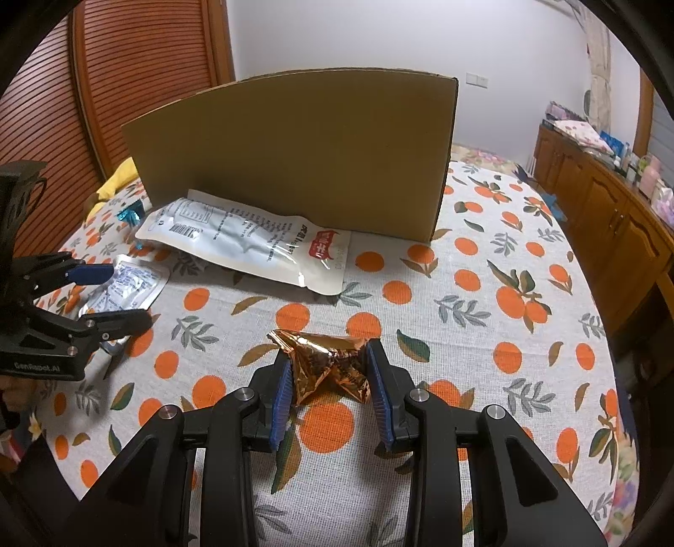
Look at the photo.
### What is the depth value of the copper wrapper at (331, 364)? Tell me briefly.
Estimated at 10.7 cm.

### What is the depth value of the orange-print cloth at (505, 294)? Tell me briefly.
Estimated at 14.9 cm.

### What is the depth value of the point at (398, 283)? Tell me briefly.
Estimated at 16.4 cm.

